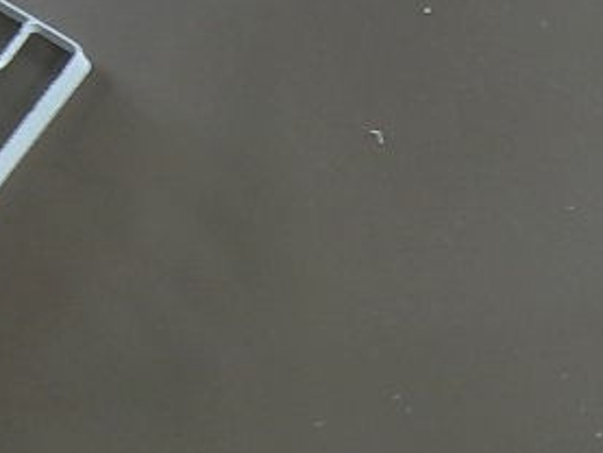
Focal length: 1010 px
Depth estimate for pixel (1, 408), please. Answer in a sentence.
I'd estimate 0.416 m.
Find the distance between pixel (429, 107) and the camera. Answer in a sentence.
It's 0.441 m away.
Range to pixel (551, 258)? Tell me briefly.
0.416 m from the camera.
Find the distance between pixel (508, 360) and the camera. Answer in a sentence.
Its depth is about 0.405 m.
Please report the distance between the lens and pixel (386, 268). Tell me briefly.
Looks like 0.421 m.
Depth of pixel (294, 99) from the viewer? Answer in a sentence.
I'd say 0.446 m.
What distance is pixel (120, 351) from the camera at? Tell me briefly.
Looks like 0.419 m.
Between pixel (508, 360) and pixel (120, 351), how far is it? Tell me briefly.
approx 0.157 m
